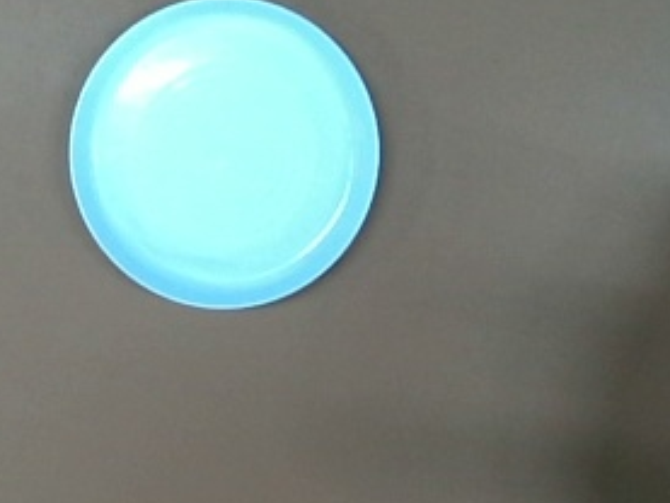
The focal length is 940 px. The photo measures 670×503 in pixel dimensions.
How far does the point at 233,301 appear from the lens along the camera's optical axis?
57.7 cm

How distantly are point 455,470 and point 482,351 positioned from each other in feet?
0.261

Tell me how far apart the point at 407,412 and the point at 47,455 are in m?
0.236

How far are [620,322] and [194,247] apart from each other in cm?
26.9

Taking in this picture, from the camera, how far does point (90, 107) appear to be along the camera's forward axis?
1.828 ft

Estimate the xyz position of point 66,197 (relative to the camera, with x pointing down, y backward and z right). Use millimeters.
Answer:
(-34, -575, -169)

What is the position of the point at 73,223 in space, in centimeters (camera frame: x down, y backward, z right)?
(-1.8, -57.7, -16.5)

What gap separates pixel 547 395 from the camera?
1.999ft

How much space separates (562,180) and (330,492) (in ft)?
0.802

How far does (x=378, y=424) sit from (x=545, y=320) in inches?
4.84

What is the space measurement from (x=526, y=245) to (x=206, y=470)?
9.75 inches

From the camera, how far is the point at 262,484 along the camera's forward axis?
0.604 meters

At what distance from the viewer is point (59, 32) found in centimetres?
56.4

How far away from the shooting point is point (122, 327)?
586 mm

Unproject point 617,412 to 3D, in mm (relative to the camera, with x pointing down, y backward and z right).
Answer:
(103, -614, 177)

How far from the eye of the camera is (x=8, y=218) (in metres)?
0.574

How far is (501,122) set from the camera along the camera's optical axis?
1.931 feet

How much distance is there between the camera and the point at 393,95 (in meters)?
0.582
